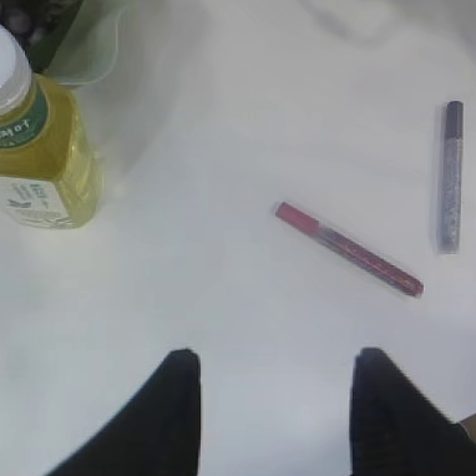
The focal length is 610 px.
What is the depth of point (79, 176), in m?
0.37
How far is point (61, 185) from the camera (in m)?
0.35
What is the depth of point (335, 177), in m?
0.50
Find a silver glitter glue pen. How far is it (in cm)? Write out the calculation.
Position in the image: (452, 147)
Opposite edges: (449, 252), (454, 101)
Span in the image = sqrt((454 - 449)^2 + (252 - 101)^2) = 151 px
True span: about 12.9 cm
Depth = focal length * true span / span in the image = 610 * 12.9 / 151 = 52.1 cm
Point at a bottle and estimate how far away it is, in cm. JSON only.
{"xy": [23, 150], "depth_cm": 31.8}
